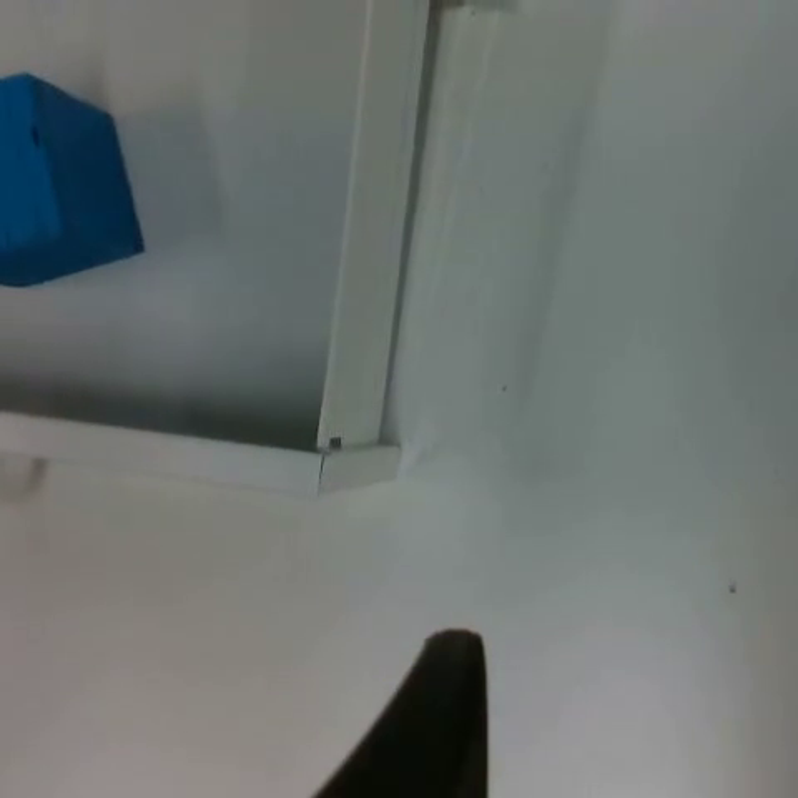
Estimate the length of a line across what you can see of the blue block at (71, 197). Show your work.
Physical size ≈ 5.9 cm
Opposite edges: (71, 97), (71, 273)
Apparent size = 273 − 97 = 176 px
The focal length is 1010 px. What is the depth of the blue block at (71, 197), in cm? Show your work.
Depth = focal length × physical size ÷ apparent size = 1010 × 5.9 ÷ 176 = 33.9 cm
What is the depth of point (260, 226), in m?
0.362
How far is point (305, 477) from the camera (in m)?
0.277
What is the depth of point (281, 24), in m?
0.369
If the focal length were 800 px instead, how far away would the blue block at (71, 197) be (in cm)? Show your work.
Depth = focal length × physical size ÷ apparent size = 800 × 5.9 ÷ 176 = 26.8 cm
